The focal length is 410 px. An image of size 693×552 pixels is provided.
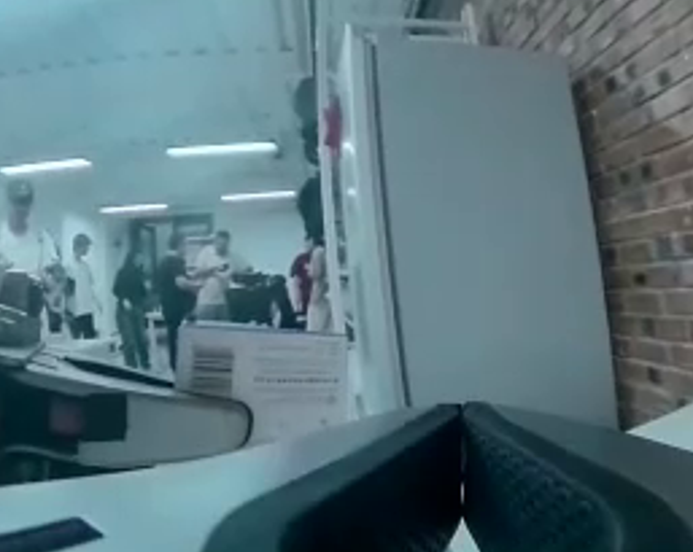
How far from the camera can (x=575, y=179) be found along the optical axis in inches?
31.45

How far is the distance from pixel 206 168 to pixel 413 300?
381.5 centimetres

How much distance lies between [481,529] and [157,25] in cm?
341.8

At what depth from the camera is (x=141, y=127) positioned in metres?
3.85

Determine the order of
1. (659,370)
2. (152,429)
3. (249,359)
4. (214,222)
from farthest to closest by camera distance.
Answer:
(214,222) → (659,370) → (249,359) → (152,429)

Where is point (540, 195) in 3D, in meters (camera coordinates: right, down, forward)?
(0.413, -0.169, 0.796)

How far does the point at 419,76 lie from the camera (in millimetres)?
784

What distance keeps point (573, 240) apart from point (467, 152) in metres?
0.31

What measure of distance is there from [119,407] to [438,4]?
7.583 feet

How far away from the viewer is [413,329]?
0.79 metres

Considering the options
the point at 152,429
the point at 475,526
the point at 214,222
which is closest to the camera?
the point at 475,526

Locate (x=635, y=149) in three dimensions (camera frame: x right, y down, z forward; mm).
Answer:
(613, -264, 699)

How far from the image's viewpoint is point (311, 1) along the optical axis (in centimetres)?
197.7

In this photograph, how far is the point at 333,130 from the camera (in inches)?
39.89

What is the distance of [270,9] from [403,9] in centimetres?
99.6

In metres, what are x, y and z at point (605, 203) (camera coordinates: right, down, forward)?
(0.615, -0.163, 0.835)

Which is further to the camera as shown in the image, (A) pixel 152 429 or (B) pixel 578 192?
(B) pixel 578 192

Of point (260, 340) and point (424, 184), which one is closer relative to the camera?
point (260, 340)

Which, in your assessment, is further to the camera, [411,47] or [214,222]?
[214,222]

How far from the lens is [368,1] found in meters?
1.94

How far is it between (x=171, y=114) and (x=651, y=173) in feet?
13.69

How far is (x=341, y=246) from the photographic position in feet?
4.23

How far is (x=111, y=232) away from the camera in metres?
4.18
